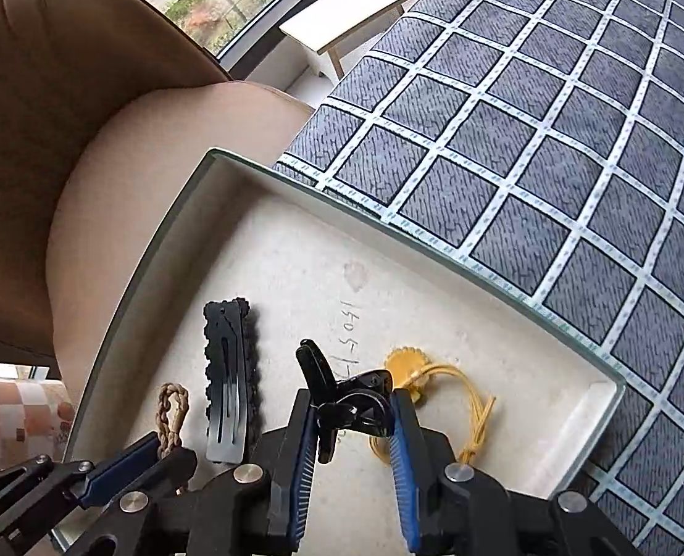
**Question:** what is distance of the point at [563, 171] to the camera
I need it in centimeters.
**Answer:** 15.6 cm.

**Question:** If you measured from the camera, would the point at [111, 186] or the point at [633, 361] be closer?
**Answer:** The point at [633, 361].

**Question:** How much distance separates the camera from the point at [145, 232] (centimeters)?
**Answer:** 39.9 cm.

